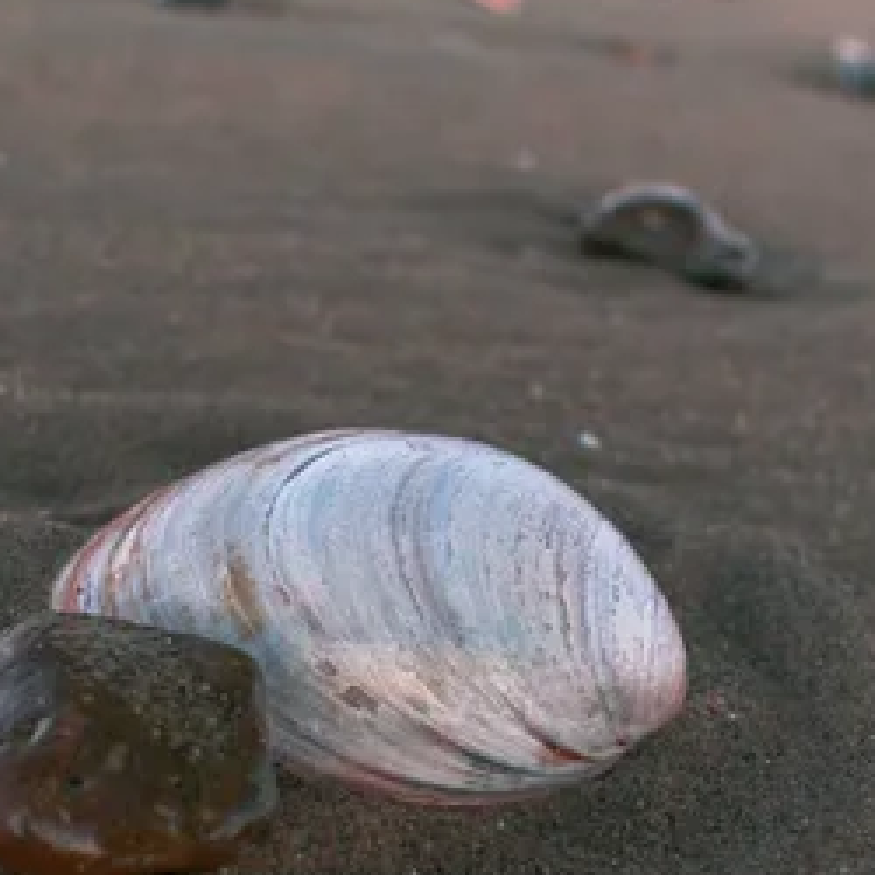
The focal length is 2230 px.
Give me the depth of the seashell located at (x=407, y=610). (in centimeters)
25.0 centimeters.
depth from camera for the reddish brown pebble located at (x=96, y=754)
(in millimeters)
231 millimeters.
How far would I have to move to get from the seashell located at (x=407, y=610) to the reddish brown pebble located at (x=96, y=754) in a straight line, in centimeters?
4.2 centimeters.
